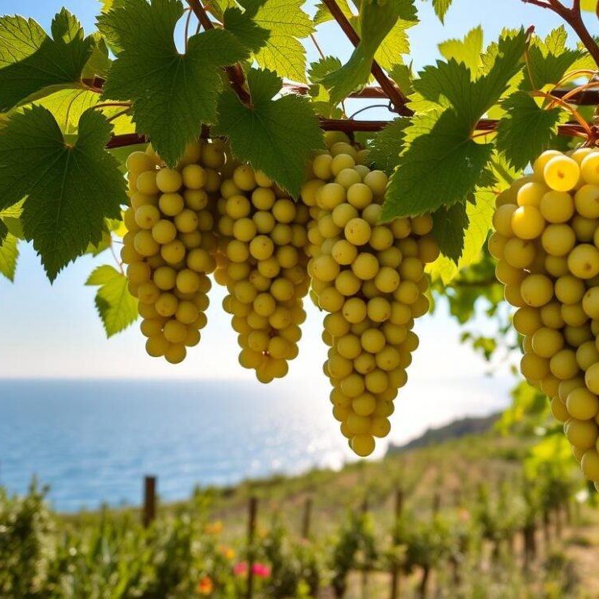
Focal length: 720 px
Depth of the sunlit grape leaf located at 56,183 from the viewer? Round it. It's 54 centimetres away.
